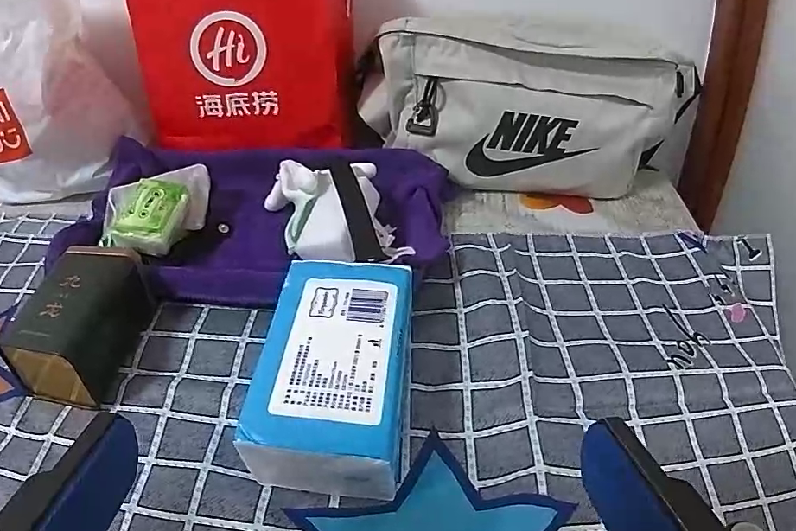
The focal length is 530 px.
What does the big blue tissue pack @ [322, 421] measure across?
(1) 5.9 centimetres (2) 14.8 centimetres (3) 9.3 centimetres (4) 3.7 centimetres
(3) 9.3 centimetres

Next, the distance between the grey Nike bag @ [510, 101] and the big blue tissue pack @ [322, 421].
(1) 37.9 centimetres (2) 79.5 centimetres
(1) 37.9 centimetres

